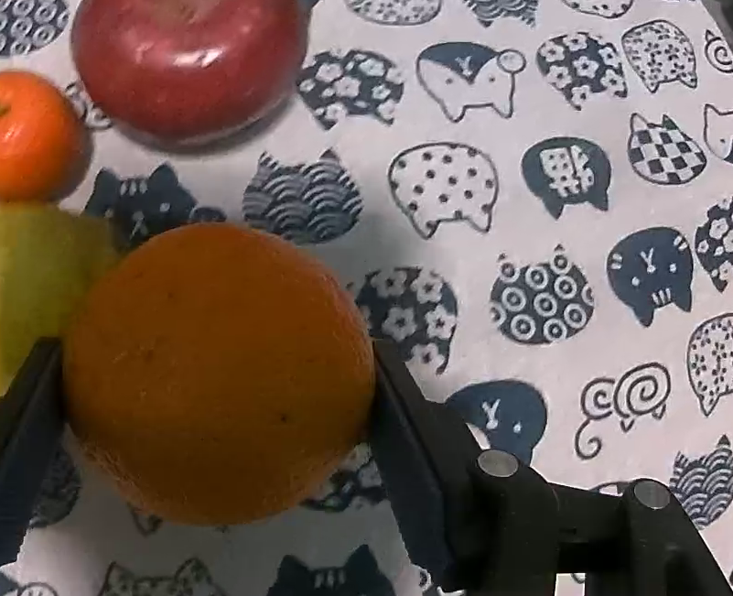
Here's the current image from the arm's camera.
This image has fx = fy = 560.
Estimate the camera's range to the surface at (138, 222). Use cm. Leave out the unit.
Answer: 17.4
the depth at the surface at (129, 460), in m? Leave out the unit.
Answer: 0.091
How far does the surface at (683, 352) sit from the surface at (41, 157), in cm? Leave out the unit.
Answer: 23.5
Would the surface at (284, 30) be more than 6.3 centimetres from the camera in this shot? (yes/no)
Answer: Yes.
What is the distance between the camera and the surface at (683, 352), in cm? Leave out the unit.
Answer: 19.5
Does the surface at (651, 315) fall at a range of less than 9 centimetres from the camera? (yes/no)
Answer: No.
